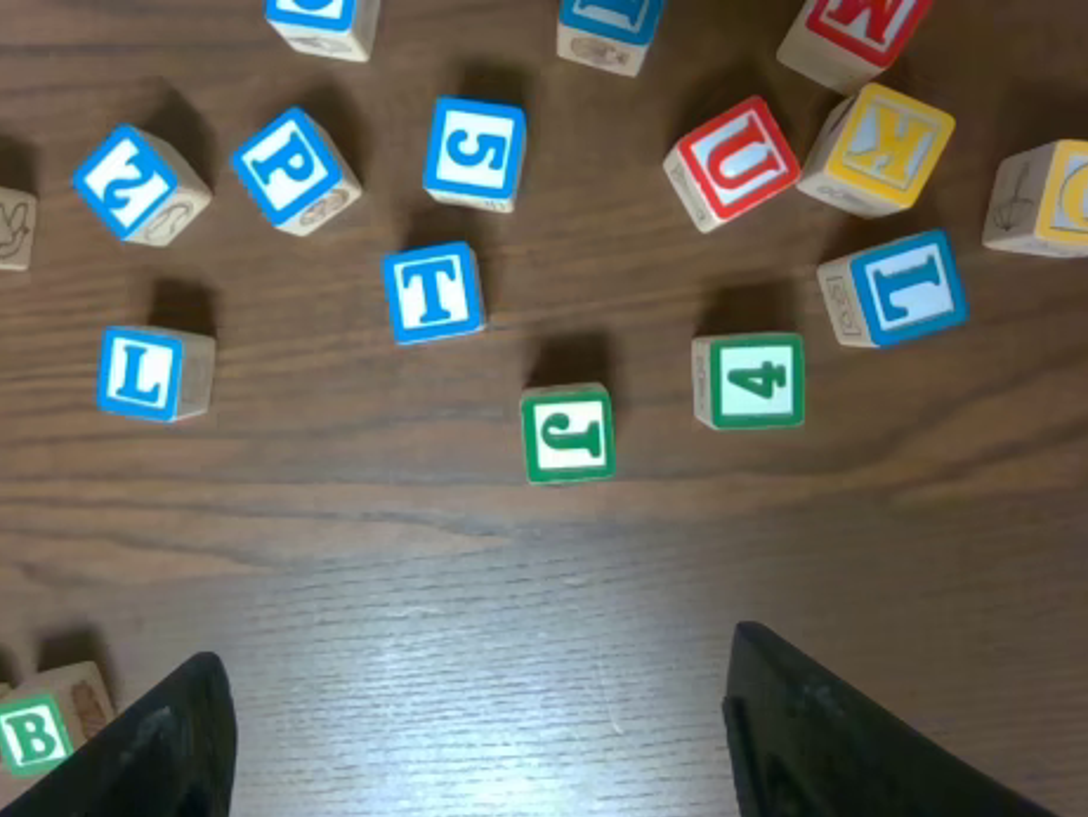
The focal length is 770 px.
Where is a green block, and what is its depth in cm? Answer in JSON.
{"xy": [567, 412], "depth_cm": 25.7}
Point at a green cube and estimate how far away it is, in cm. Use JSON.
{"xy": [744, 367], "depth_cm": 25.0}
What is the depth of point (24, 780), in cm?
33.4
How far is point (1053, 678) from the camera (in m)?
0.280
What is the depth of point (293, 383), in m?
0.298
